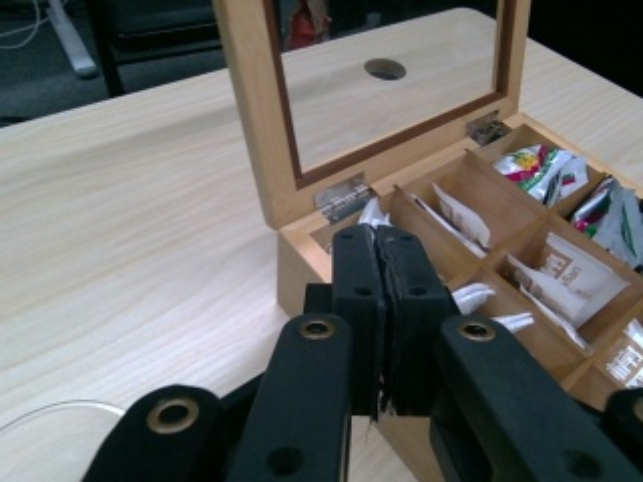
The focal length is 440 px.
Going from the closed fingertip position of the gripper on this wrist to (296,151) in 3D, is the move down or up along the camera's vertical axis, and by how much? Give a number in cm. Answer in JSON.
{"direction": "up", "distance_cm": 5.5}

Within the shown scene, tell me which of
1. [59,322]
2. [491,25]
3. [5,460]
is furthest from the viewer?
[491,25]

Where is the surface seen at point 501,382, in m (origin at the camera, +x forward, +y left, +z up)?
(0.060, -0.025, -0.020)

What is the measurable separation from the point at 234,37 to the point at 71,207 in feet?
0.732

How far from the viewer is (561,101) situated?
0.501 m

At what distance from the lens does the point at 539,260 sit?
0.272m

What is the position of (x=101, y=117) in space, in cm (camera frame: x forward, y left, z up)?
(41.3, 20.6, 11.6)

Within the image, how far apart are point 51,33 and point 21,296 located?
1893 mm

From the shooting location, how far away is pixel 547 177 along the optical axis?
30.8 centimetres

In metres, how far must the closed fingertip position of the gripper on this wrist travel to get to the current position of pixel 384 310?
0.031

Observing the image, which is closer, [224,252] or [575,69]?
[224,252]

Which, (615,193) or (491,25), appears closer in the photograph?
(615,193)

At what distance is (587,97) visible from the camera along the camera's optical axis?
1.677 ft

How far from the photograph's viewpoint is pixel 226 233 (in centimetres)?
33.3

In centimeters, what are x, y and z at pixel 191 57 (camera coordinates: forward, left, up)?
(162.3, 47.9, 68.0)

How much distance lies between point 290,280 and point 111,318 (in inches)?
4.75

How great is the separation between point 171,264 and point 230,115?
0.183 m

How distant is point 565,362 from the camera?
0.215m

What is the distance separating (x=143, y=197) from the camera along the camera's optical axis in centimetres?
35.1

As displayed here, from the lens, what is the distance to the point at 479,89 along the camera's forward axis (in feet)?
1.042

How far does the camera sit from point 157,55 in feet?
3.543

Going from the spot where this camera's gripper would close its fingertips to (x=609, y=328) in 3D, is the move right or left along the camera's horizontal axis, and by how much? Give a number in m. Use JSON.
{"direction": "right", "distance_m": 0.148}

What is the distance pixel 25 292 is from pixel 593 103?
593mm

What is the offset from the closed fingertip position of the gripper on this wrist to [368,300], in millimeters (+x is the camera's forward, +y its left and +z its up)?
(-31, 4, -4)

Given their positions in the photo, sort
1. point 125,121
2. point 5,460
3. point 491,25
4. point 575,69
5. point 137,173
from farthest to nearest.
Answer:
point 575,69
point 125,121
point 137,173
point 491,25
point 5,460

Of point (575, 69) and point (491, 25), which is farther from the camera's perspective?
point (575, 69)

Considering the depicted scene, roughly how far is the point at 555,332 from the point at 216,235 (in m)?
0.234
